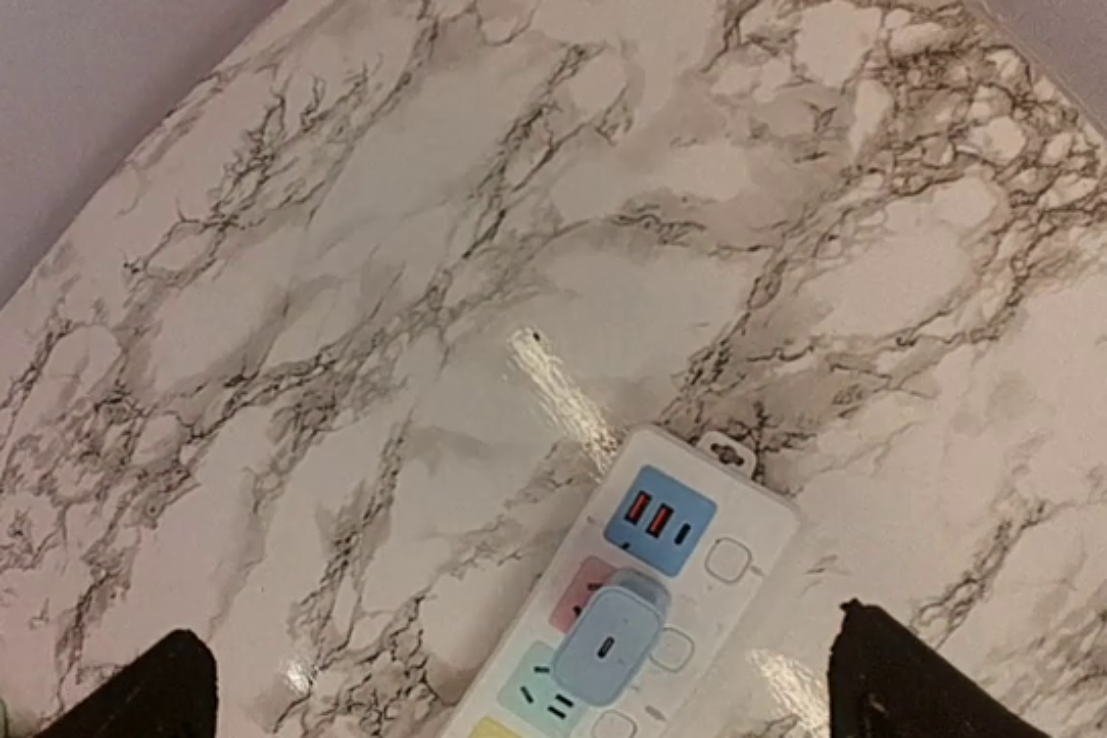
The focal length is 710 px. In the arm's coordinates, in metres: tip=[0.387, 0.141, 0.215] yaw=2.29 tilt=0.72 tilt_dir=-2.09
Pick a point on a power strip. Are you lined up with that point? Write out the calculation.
Power strip: at (701, 534)
Where the gripper would land if lowered vertically: (637, 549)
Offset right in the image ≈ 0.025 m
Offset up in the image ≈ 0.005 m
Image right, in the arm's axes = (cos(yaw), sin(yaw)) = (cos(2.29), sin(2.29)) = (-0.659, 0.752)
Image up, in the arm's axes = (-sin(yaw), cos(yaw)) = (-0.752, -0.659)
Move = offset right * image right + offset up * image up = 0.025 * (-0.659, 0.752) + 0.005 * (-0.752, -0.659) = (-0.020, 0.016) m
New position = tip + move = (0.387, 0.141) + (-0.020, 0.016) = (0.367, 0.157) m
Length of the move = sqrt((-0.020)^2 + 0.016^2) = 0.026 m
Lined up (within 0.02 m)? 0.026 >= 0.02, so no
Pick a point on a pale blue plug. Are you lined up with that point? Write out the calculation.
Pale blue plug: at (607, 647)
Where the gripper would land if lowered vertically: (637, 549)
Offset right in the image ≈ -0.006 m
Offset up in the image ≈ -0.029 m
Image right, in the arm's axes = (cos(yaw), sin(yaw)) = (cos(2.29), sin(2.29)) = (-0.659, 0.752)
Image up, in the arm's axes = (-sin(yaw), cos(yaw)) = (-0.752, -0.659)
Move = offset right * image right + offset up * image up = -0.006 * (-0.659, 0.752) + (-0.029) * (-0.752, -0.659) = (0.026, 0.015) m
New position = tip + move = (0.387, 0.141) + (0.026, 0.015) = (0.413, 0.156) m
Length of the move = sqrt(0.026^2 + 0.015^2) = 0.030 m
Lined up (within 0.02 m)? 0.030 >= 0.02, so no
